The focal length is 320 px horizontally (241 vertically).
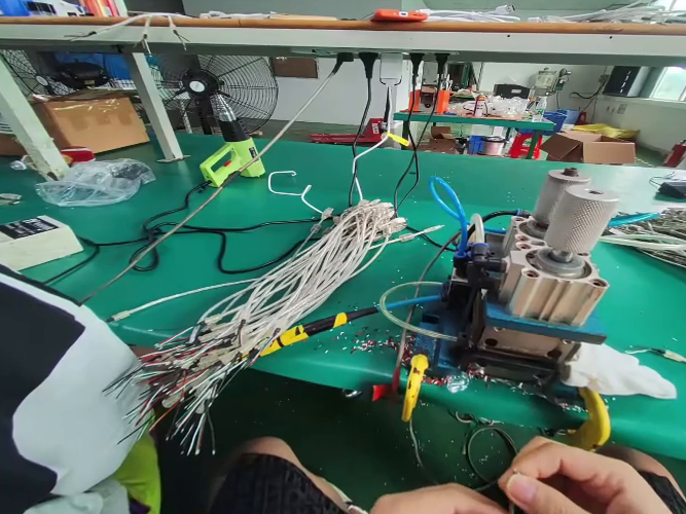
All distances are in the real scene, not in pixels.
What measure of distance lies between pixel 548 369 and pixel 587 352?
0.041 m

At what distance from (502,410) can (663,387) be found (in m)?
0.150

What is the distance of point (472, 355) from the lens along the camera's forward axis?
0.308m

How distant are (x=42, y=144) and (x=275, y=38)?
732 millimetres

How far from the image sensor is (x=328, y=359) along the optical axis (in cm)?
39.4

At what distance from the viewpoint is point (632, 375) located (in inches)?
10.48

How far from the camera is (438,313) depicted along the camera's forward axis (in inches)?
16.24

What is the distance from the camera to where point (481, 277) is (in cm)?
24.2

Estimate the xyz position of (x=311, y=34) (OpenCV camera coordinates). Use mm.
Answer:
(-52, -472, 453)

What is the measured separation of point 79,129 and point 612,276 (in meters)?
1.671

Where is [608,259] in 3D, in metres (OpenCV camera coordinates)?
(0.476, 0.011, 0.512)

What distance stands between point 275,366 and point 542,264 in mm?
330

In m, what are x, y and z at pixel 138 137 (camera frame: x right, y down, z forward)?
(-0.873, -0.703, 1.468)

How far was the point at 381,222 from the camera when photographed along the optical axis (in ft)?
2.023

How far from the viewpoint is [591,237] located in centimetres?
17.1

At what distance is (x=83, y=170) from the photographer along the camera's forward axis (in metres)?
0.899

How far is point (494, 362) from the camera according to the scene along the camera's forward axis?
0.990ft

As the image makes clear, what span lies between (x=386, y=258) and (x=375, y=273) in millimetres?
53
